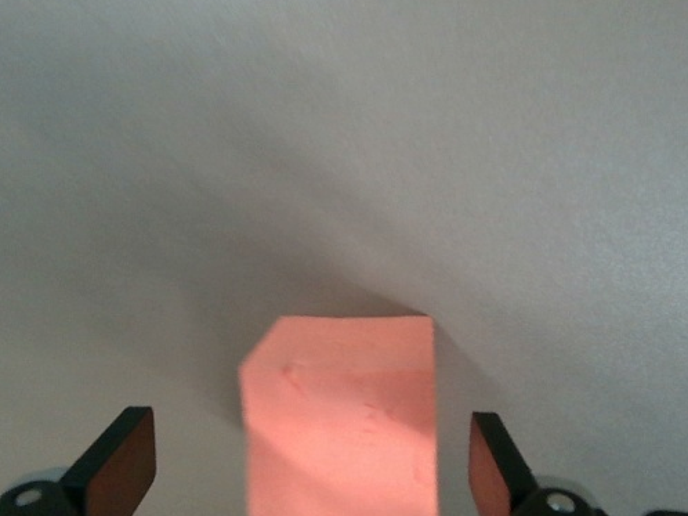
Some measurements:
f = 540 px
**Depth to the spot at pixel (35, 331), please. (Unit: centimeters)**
24.1 cm

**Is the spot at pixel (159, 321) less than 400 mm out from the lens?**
Yes

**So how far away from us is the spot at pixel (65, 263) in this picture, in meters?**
0.233 m

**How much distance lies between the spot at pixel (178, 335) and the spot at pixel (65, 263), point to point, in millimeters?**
59 mm

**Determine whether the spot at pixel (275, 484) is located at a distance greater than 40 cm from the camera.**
No

